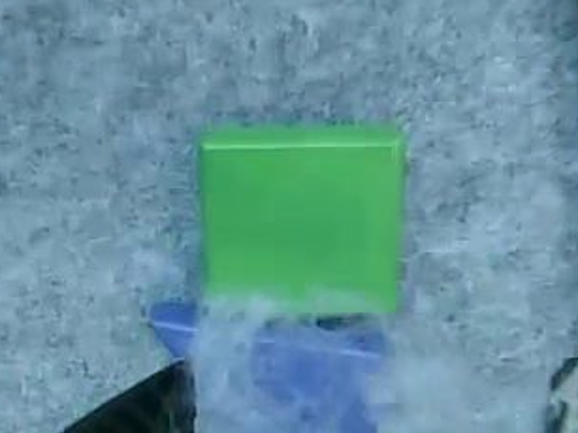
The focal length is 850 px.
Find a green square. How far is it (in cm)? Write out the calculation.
Pixel: (302, 200)
Opposite edges: (204, 221), (401, 221)
Span in the image = 401 - 204 = 197 px
Physical span ≈ 3.4 cm
Distance = focal length × physical span / span in the image = 850 × 3.4 / 197 = 14.7 cm
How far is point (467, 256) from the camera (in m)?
0.16
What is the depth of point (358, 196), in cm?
14.4
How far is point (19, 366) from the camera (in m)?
0.17
